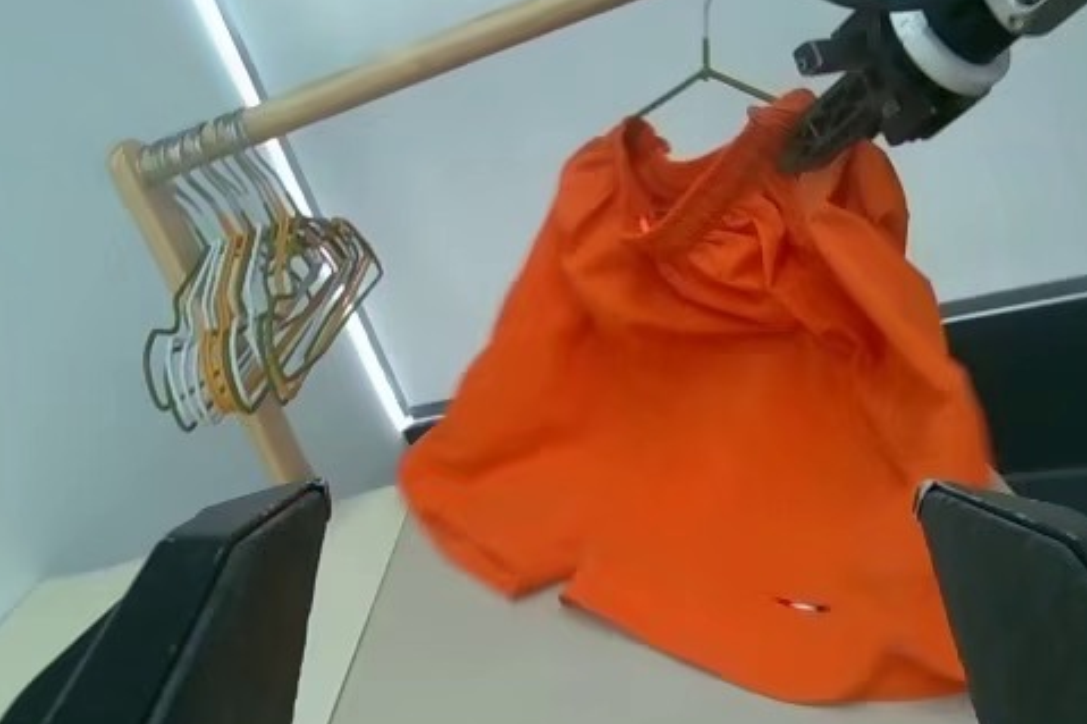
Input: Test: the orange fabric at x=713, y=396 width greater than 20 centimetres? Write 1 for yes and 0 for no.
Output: 1
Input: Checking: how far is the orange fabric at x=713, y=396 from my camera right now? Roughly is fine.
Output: about 52 centimetres
